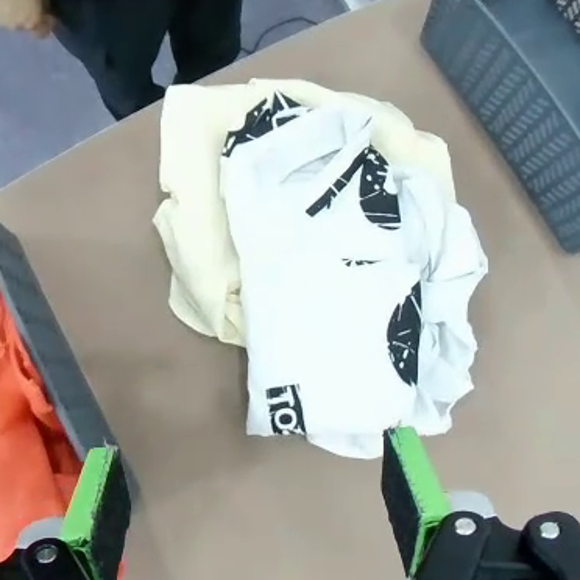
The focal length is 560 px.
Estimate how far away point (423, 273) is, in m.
0.420
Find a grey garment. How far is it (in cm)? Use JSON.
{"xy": [114, 33], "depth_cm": 76.4}
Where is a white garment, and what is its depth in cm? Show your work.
Position in the image: (340, 371)
Opposite edges: (340, 104), (379, 454)
Apparent span = sqrt((379 - 340)^2 + (454 - 104)^2) = 352 px
Actual span ≈ 27.5 cm
Depth = focal length * actual span / apparent span = 560 * 27.5 / 352 = 43.8 cm
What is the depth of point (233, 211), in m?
0.429
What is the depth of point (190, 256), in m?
0.436
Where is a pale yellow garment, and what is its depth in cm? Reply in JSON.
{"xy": [197, 114], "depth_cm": 44.0}
